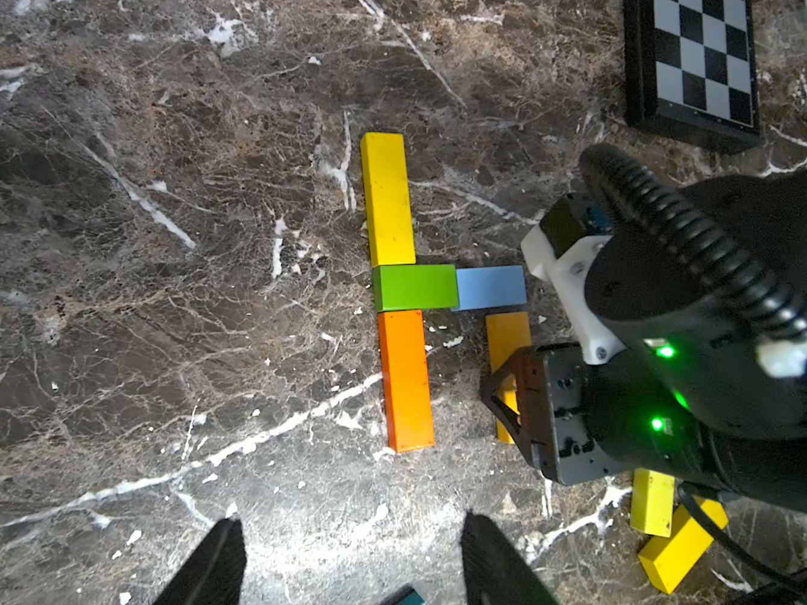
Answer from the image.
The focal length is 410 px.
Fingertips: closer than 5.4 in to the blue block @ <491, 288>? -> no
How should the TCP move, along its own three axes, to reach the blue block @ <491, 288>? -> right by 4.3 in, down by 1.6 in, forward by 8.5 in
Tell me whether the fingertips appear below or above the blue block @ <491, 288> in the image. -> below
